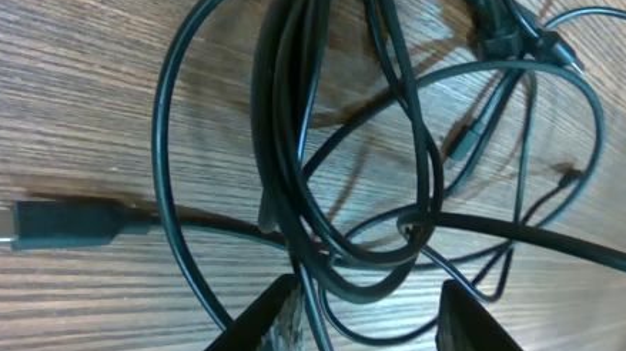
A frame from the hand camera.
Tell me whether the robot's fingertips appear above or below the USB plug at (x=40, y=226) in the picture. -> below
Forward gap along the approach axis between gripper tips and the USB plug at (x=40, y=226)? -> about 2.4 centimetres
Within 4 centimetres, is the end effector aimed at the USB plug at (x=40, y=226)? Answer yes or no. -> no
